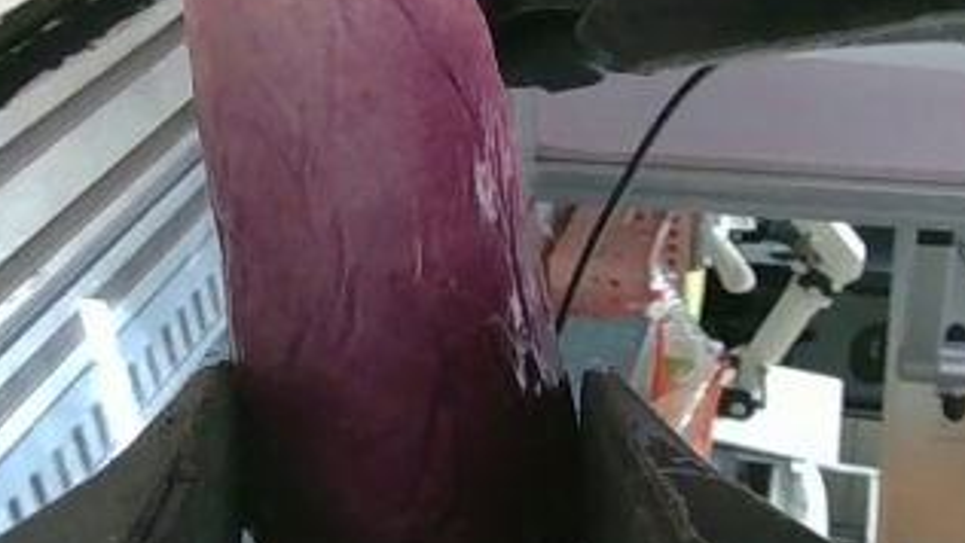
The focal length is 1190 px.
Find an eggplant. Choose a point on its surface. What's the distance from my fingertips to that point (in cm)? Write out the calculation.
Where the fingertips would meet: pixel (416, 394), depth ≈ 14.9 cm
Eggplant: pixel (407, 404), depth ≈ 12.9 cm
Ahead = object depth − fingertip depth = 12.9 − 14.9 = -2.0 cm
Right of the fingertips ≈ -0.1 cm
Down from the fingertips ≈ -0.1 cm
Straight-line distance = √(ahead² + right² + down²) = √((-2.0)² + (-0.1)² + (-0.1)²) = 2.0 cm
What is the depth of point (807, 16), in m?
0.195
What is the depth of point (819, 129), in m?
0.822
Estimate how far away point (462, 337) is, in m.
0.129
